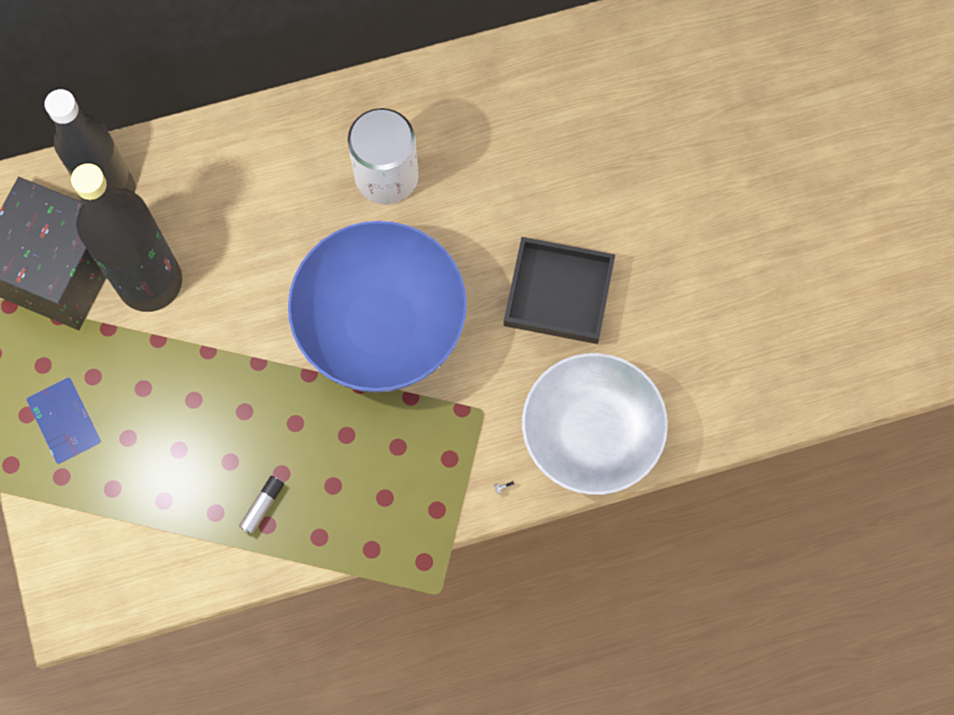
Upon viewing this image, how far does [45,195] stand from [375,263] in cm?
37.0

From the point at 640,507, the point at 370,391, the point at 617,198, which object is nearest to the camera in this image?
the point at 370,391

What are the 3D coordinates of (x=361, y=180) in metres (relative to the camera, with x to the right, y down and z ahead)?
(-0.131, -0.200, 1.840)

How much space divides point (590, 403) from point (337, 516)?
0.305 metres

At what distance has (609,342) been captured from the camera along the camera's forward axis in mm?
1840

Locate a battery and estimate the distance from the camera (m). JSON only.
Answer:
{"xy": [261, 505], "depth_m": 1.770}

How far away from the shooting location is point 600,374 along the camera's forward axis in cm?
181.3

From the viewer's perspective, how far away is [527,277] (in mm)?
1859

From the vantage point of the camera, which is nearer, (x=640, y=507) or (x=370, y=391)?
(x=370, y=391)

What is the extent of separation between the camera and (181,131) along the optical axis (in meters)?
1.916

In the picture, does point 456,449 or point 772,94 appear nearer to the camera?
point 456,449

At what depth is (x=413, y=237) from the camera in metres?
1.824

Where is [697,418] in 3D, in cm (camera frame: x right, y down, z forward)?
(24.5, 6.8, 181.4)

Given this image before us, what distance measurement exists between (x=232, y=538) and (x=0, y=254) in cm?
39.7

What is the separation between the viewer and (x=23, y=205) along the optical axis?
1785 mm

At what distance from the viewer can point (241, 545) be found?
1776mm

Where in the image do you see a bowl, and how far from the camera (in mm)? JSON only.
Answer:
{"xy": [377, 306], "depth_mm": 1849}

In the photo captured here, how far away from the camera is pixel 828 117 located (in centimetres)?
191.6

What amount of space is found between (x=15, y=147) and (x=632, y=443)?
92.0cm
